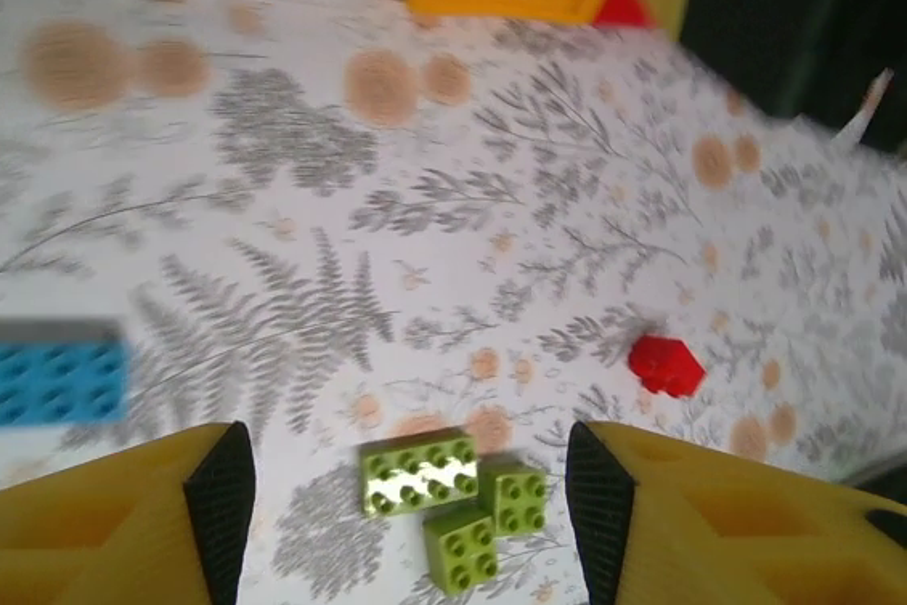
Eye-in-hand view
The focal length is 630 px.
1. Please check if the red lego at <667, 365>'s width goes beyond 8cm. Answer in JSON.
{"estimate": false}
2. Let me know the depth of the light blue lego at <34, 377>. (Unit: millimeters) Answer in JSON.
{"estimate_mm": 239}
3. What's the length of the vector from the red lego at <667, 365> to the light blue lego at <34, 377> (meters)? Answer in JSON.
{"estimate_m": 0.33}
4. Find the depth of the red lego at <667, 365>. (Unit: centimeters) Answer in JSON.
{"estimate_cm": 37}
